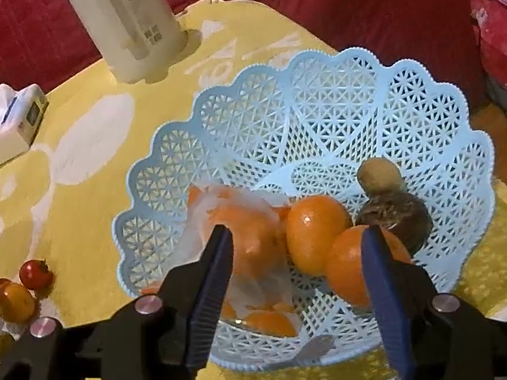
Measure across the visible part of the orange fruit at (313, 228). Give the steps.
Actual size ≈ 4.2 cm
Edges: (293, 264), (332, 197)
Size in pixels = √((332 - 293)² + (264 - 197)²) = 78 px
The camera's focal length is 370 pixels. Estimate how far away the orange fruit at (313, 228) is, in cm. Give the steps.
Depth = focal length × actual size / size in pixels = 370 × 4.2 / 78 = 19.9 cm
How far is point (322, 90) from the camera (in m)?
0.273
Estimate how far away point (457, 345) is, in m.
0.062
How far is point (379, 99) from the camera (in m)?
0.250
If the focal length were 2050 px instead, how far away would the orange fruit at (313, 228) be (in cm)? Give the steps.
Depth = focal length × actual size / size in pixels = 2050 × 4.2 / 78 = 110.4 cm
